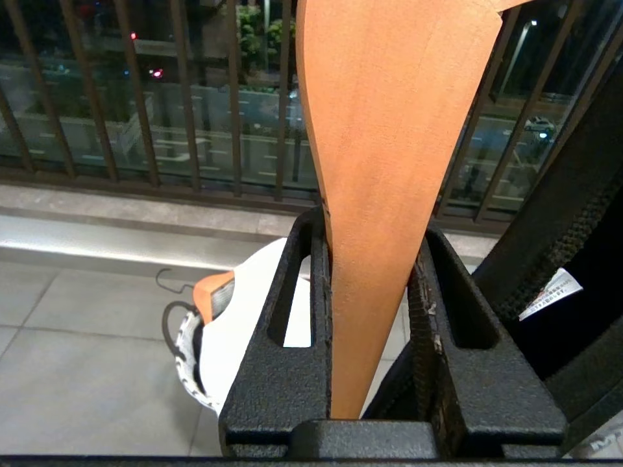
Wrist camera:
Straight-line distance, the surface at (211, 160) to the surface at (94, 280): 0.6 m.
Looking through the camera, the surface at (211, 160) is about 1.3 m away.
The camera sees the surface at (94, 280) at a depth of 1.4 m.
In this photo, of the surface at (34, 291) and the surface at (522, 170), the one closer to the camera is the surface at (522, 170).
Along the camera's viewing axis, the surface at (206, 220) is 1.3 m out.
In this image, the depth of the surface at (78, 305) is roughly 1.3 m.
The straight-line distance between the surface at (206, 220) and the surface at (34, 291) is 0.6 m.
Along the camera's viewing axis, the surface at (36, 442) is 1.1 m out.
